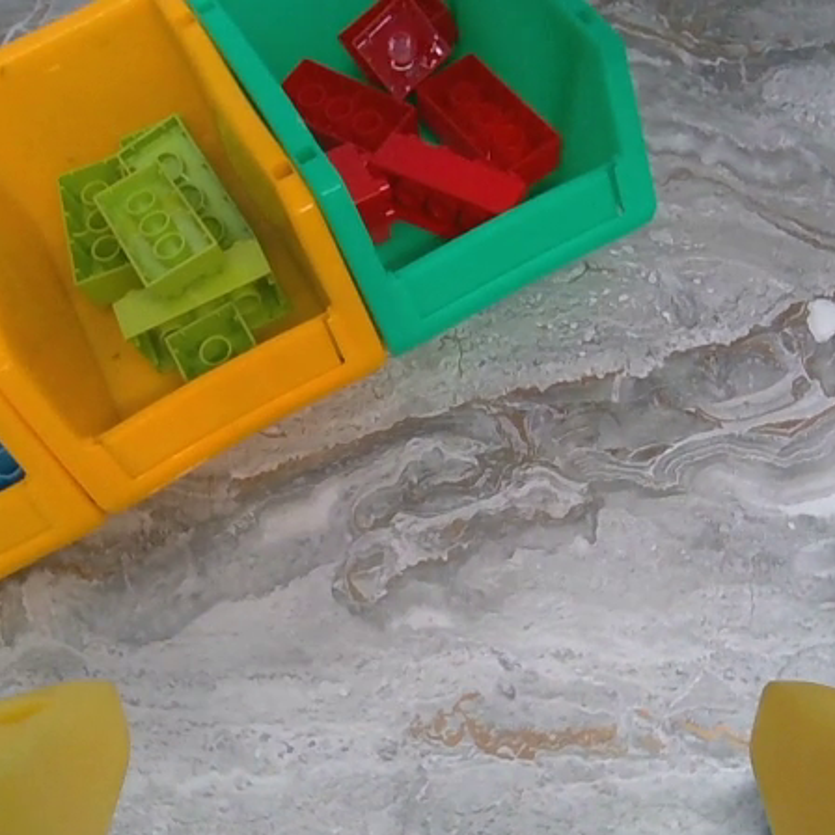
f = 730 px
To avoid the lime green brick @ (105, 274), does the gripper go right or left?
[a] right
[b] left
a
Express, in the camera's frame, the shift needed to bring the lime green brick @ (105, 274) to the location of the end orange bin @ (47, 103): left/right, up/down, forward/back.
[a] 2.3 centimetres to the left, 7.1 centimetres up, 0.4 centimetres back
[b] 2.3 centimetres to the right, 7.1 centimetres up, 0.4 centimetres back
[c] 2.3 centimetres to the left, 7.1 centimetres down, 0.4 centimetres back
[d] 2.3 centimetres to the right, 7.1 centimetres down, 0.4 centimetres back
a
